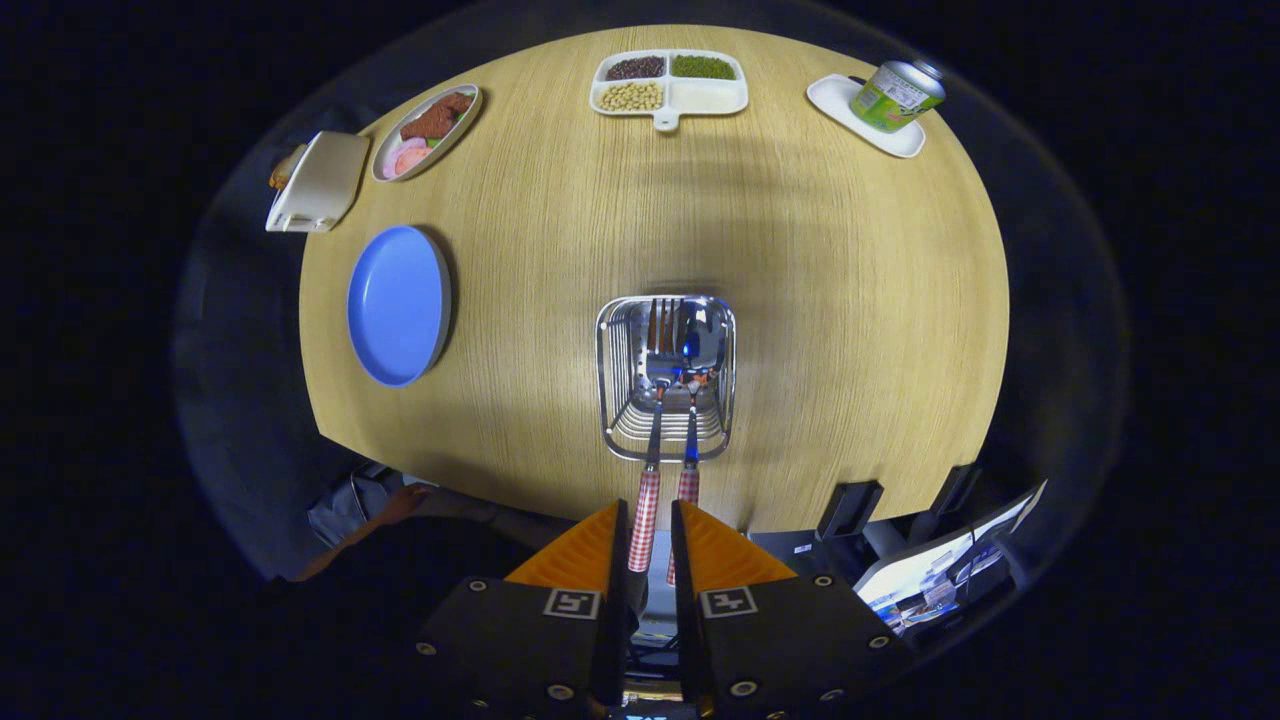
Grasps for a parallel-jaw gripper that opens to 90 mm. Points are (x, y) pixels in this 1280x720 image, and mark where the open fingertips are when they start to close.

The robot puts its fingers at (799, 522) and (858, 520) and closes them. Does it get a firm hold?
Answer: No

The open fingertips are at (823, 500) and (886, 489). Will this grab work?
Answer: Yes

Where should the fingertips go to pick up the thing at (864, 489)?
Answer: [[818, 512], [876, 508]]

